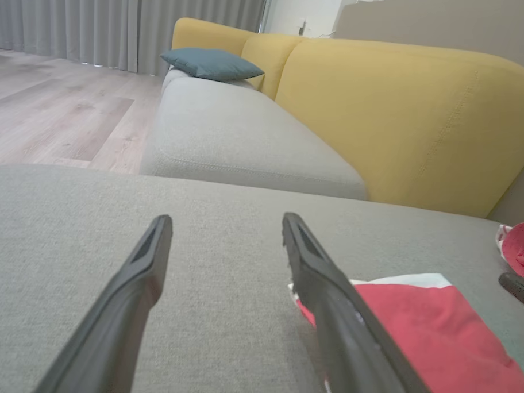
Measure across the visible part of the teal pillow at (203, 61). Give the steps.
True size ≈ 65.3 cm
Edge pixels: (161, 54), (263, 73)
Size in pixels = √((263 - 161)² + (73 - 54)²) = 104 px
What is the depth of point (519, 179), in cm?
66.9
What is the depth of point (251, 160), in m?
0.643
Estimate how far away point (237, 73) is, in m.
1.634
